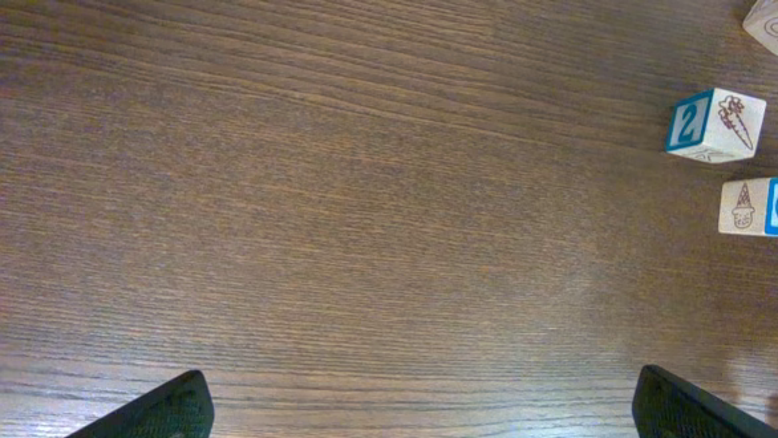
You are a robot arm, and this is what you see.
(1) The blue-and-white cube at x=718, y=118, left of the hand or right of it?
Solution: Right.
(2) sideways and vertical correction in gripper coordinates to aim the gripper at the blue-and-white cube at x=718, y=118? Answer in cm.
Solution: 15.1 centimeters right, 3.2 centimeters up.
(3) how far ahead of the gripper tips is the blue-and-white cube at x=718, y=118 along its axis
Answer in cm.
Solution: 15.4 centimeters.
